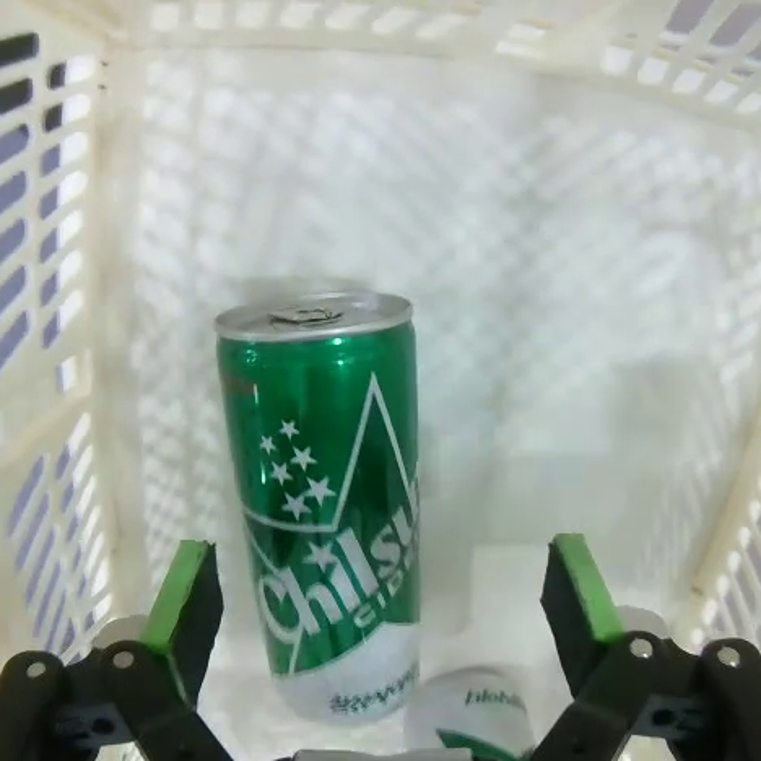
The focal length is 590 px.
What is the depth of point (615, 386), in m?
0.181
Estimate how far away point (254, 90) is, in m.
0.153
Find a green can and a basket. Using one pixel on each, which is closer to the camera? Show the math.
Green can: at (316, 366), depth ≈ 12.7 cm
Basket: at (608, 189), depth ≈ 16.0 cm
Comparison: 12.7 < 16.0
Closer: green can
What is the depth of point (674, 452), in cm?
18.9
